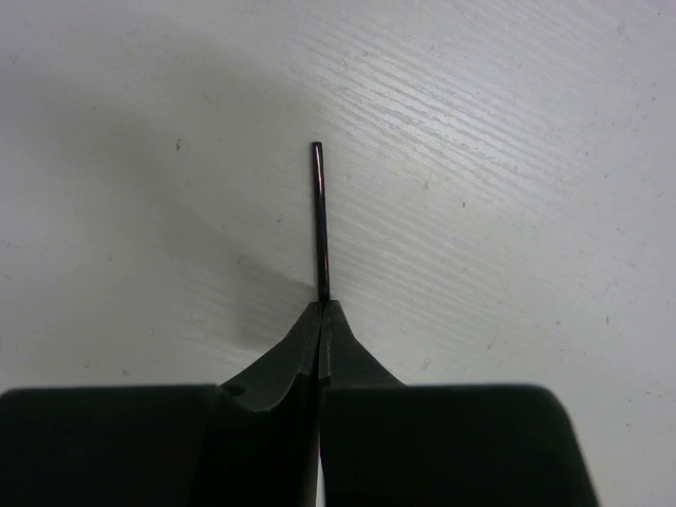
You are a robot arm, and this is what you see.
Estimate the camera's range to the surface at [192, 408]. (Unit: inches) That's 1.3 inches.
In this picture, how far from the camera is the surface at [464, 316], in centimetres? Looks like 16.0 centimetres.
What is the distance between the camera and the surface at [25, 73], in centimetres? Roughly 12.0 centimetres.
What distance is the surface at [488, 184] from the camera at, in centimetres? Looks like 14.5 centimetres.
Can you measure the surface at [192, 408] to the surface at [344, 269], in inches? Best guess: 4.6 inches.
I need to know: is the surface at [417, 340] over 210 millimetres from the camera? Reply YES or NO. NO
